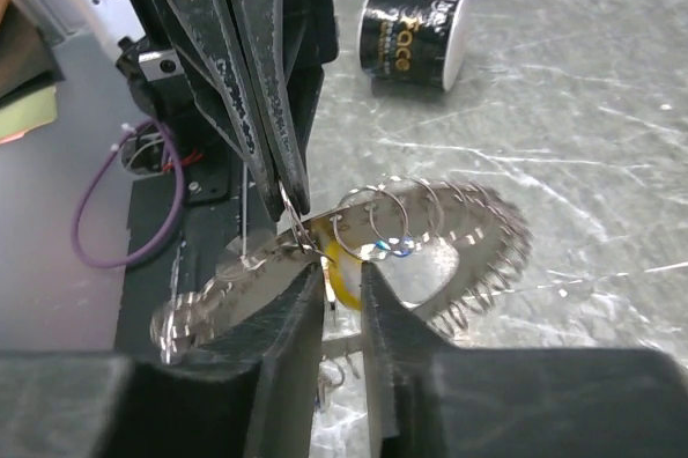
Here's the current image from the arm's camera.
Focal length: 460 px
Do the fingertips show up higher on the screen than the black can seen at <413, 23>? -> No.
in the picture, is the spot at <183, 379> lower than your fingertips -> Yes.
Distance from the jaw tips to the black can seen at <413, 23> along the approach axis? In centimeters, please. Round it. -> Approx. 37 centimeters.
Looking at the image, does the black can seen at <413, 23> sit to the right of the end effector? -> yes
